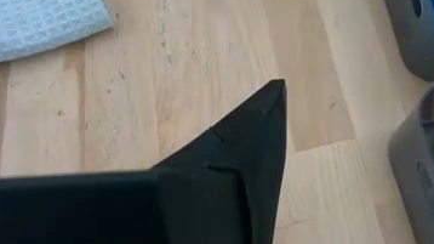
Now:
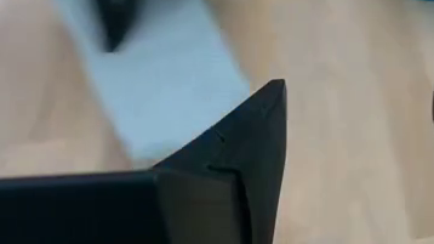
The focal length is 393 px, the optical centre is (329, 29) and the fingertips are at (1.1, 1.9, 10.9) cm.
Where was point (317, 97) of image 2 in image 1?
[205, 28]
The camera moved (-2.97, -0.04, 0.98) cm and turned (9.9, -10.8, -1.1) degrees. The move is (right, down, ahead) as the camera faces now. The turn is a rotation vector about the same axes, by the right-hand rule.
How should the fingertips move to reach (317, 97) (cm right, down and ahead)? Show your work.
In image 1: (205, 28)
Lens distortion: small
Without the rotation = (205, 28) rotated by (-9.9, 10.8, 1.1) degrees = (281, 94)
Disparity in x = 281 - 317 = -36 px
Pixels from centre = 281 - 329 = -48 px
Depth = (focal length × move right - pixels from centre × move ahead) / disparity = (393 × (-2.97) - (-48) × 0.98) / (-36) = (-1167.21 - (-47.04)) / (-36) = -1120.17 / (-36) = 31.1 cm
Right of the camera = (x - centre x) × depth / focal length = (317 - 329) × 31.1 / 393 = -0.9 cm
Down from the camera = (y - centre y) × depth / focal length = (97 - 29) × 31.1 / 393 = 5.4 cm
Offset = (right, down, depth) - fingertips = (-0.9, 5.4, 31.1) - (1.1, 1.9, 10.9) = (-2.0, 3.5, 20.2) cm
Between the fingers? no
